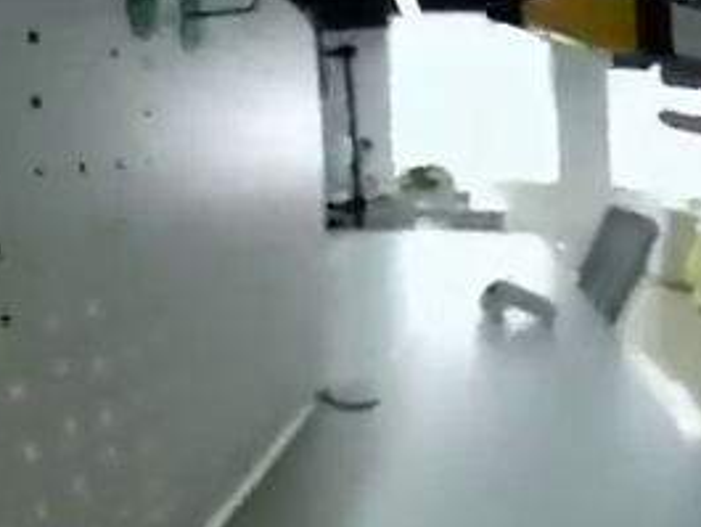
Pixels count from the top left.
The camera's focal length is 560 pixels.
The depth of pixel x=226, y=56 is 13.2 in.
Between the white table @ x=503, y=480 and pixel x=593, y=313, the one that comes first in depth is the white table @ x=503, y=480.
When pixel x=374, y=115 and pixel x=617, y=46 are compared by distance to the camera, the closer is pixel x=617, y=46.
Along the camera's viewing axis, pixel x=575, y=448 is 17.5 in out.
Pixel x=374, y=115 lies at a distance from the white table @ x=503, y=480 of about 204.1 in.
